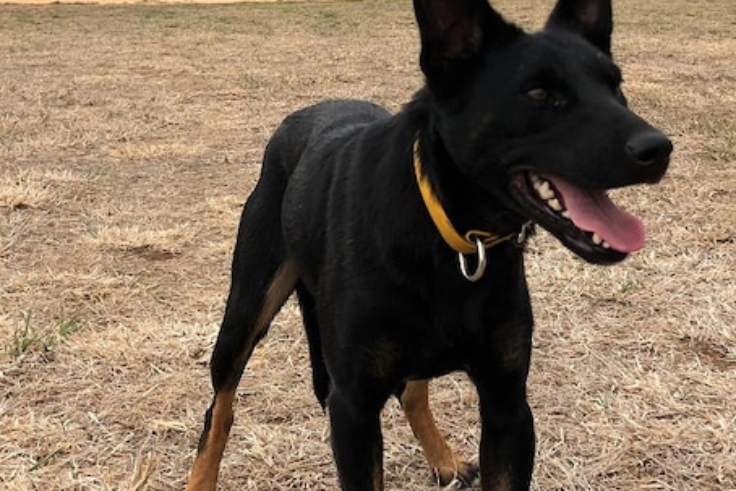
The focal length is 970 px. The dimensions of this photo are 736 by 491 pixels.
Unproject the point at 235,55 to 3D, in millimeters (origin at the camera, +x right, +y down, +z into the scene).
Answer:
(-1890, -2740, 14417)

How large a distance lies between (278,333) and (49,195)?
2.84 meters

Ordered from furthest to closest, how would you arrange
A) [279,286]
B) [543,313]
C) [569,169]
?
[543,313] → [279,286] → [569,169]

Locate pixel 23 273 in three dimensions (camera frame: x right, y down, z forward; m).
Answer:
(-1.66, 0.14, 4.87)

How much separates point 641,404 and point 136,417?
5.68ft

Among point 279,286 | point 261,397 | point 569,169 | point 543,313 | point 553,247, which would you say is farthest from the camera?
point 553,247

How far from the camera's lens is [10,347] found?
3.88m

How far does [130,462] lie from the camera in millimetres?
3074

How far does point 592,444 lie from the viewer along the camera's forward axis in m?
3.06

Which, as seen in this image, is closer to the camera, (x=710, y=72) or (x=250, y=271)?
(x=250, y=271)

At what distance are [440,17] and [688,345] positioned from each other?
2.25 metres

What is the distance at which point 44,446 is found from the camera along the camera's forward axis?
316cm

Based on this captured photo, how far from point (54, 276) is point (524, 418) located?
10.7 feet

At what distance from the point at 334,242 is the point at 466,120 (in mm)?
469

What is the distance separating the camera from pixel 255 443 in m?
3.15

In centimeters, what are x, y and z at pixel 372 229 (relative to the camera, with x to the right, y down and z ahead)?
(1, -3, 213)

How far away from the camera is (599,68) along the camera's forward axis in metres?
2.05

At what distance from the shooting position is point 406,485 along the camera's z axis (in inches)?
114

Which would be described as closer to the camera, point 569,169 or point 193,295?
point 569,169

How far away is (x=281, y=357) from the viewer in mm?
3877

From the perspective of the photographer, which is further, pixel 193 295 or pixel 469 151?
pixel 193 295

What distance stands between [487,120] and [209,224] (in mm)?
3946

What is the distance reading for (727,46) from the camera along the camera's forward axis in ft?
47.4
